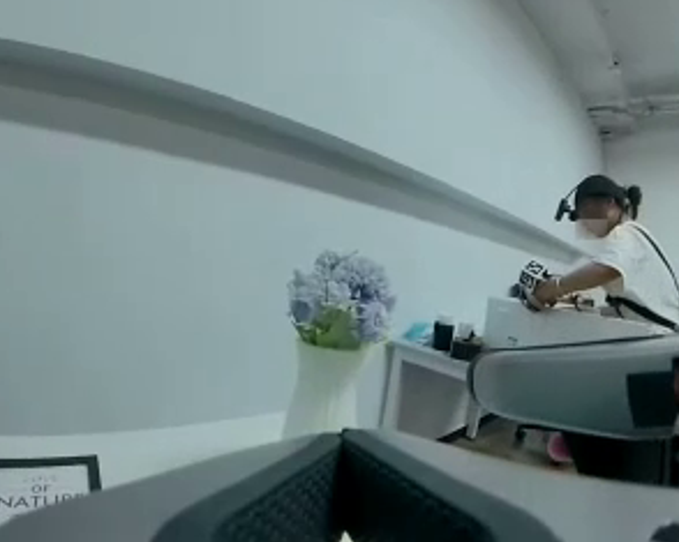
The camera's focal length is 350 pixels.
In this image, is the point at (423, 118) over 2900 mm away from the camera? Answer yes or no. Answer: no
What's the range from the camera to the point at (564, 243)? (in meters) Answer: around 2.724 m
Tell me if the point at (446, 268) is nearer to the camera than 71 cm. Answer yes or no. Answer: no
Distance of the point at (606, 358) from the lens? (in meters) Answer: around 0.098 m
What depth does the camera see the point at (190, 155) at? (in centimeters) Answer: around 92.5 cm
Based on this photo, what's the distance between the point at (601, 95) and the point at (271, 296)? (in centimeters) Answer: around 394.7 cm
